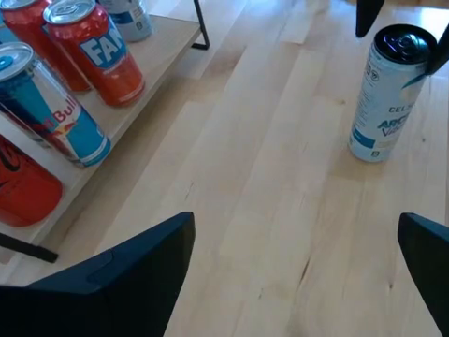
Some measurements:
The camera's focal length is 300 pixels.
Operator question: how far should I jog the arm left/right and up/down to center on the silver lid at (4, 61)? Left by 9.4 in and up by 2.2 in.
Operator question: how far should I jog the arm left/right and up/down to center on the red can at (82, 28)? Left by 8.0 in and up by 3.5 in.
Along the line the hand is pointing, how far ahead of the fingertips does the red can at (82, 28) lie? 9.8 in.
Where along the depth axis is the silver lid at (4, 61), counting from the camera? 10.3 in.
